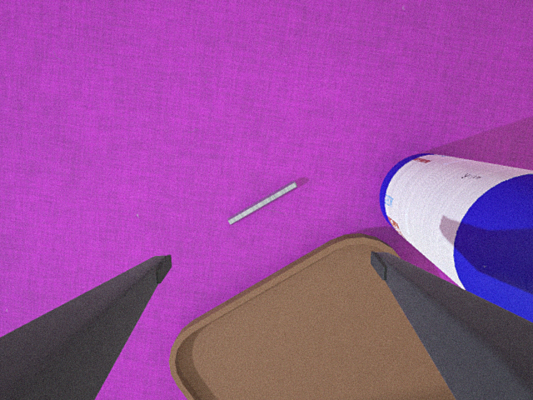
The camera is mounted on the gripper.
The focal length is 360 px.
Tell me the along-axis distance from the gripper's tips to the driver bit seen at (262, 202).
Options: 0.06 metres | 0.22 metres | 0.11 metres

0.11 metres

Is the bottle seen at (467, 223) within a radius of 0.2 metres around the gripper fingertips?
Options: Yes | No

Yes

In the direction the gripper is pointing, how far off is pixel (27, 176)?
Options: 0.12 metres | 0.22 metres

0.12 metres

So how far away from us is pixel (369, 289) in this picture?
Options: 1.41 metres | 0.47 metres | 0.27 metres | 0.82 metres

0.27 metres

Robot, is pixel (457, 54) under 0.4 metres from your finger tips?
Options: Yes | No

Yes

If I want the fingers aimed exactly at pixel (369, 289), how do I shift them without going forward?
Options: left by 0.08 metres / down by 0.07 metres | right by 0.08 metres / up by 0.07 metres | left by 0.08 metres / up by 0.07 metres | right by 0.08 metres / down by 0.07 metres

right by 0.08 metres / down by 0.07 metres

